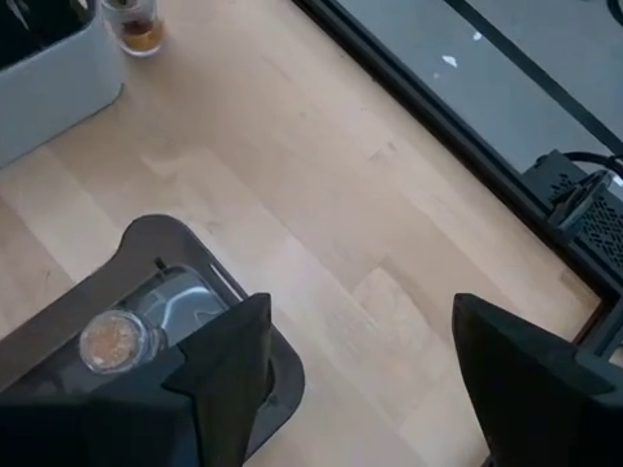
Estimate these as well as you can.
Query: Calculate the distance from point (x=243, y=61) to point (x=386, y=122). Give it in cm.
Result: 13.7cm
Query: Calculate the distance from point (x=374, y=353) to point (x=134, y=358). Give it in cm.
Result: 16.6cm
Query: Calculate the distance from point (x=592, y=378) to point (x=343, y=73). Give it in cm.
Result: 36.4cm
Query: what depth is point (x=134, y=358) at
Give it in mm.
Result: 236mm
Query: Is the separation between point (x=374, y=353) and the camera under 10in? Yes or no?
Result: no
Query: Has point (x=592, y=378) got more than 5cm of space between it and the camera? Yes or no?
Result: yes
